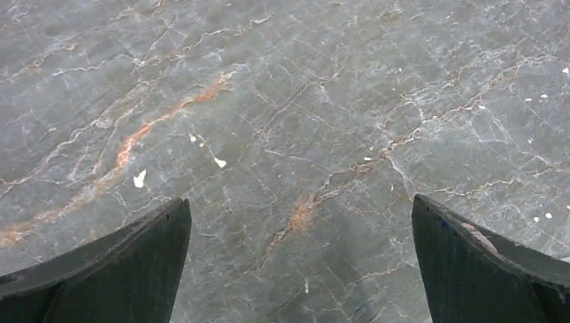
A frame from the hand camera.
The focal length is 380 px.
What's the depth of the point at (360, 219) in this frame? 0.205 metres from the camera.
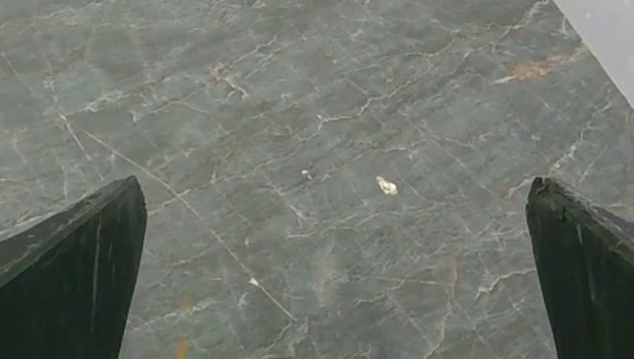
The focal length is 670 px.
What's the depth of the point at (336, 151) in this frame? 0.290 metres from the camera.
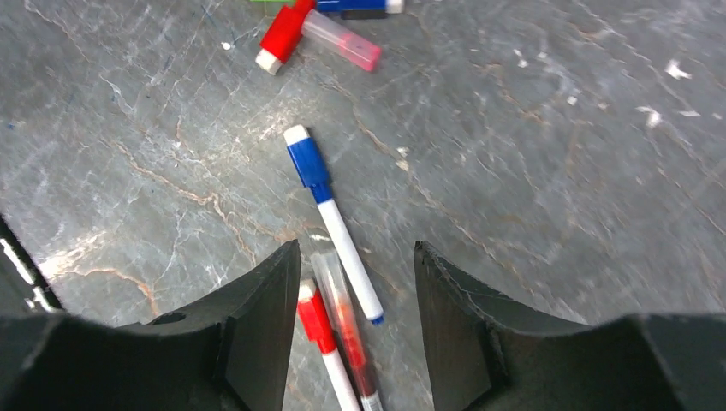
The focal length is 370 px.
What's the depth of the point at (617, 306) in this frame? 0.197 metres from the camera.
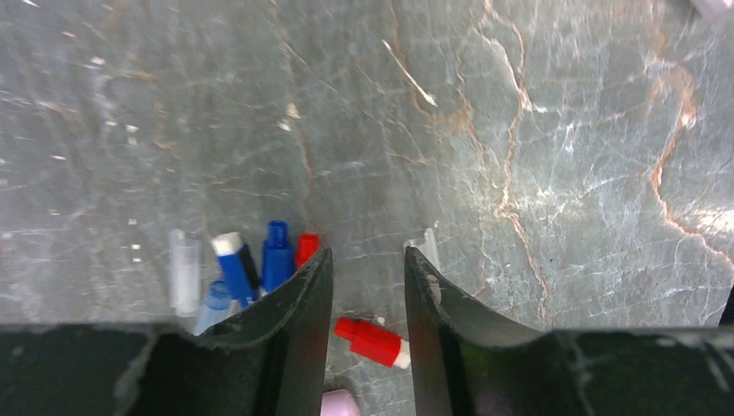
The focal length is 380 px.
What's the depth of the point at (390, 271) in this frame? 0.183 metres from the camera.
